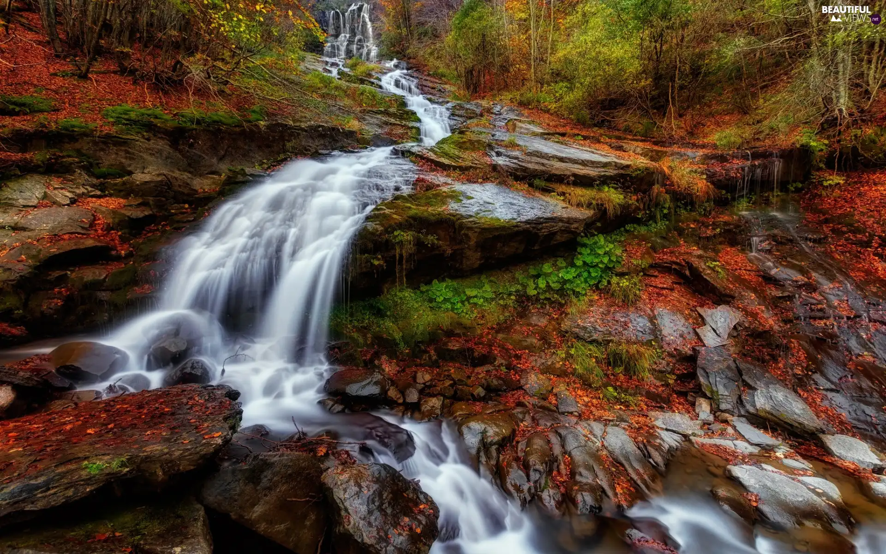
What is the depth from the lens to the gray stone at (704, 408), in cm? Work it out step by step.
Edge pixels: (704, 398), (704, 422)
Real span parallel to the image plane: about 35.0 cm
Apparent span = 422 - 398 = 24 px
Focal length: about 350 px
Distance from the camera = focal length * real span / apparent span = 350 * 35.0 / 24 = 510.4 cm
